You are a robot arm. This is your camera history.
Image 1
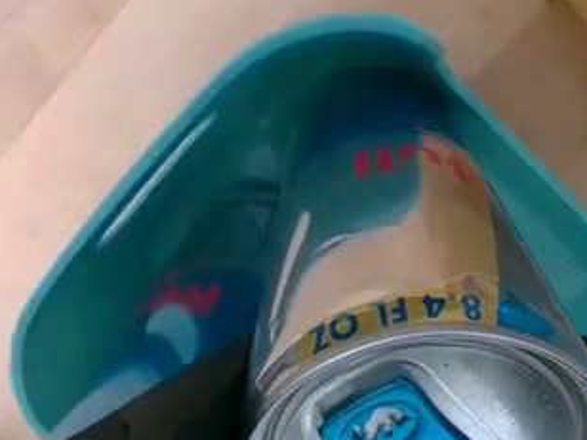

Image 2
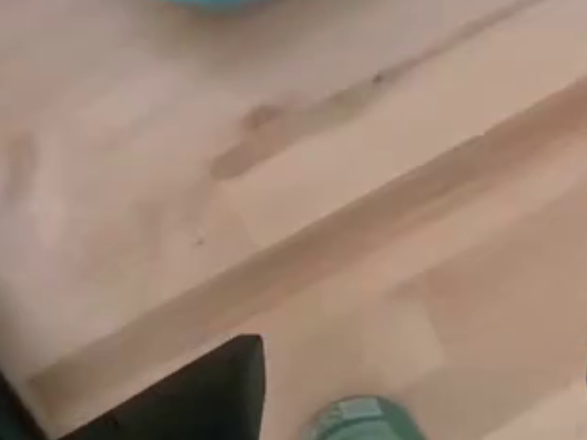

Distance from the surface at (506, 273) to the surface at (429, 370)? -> around 2.5 in
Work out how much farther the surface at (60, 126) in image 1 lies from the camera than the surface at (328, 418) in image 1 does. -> around 5.6 in
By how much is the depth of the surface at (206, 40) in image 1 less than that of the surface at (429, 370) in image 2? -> 3.9 in
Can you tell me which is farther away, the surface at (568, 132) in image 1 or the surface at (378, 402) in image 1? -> the surface at (568, 132) in image 1
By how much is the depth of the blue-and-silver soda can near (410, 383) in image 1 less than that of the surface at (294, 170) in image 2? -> 8.5 in
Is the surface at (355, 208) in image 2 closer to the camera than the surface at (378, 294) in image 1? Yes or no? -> no
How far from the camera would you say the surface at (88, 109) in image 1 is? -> around 8.6 in
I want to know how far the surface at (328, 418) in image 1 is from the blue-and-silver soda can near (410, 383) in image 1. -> around 0.5 in
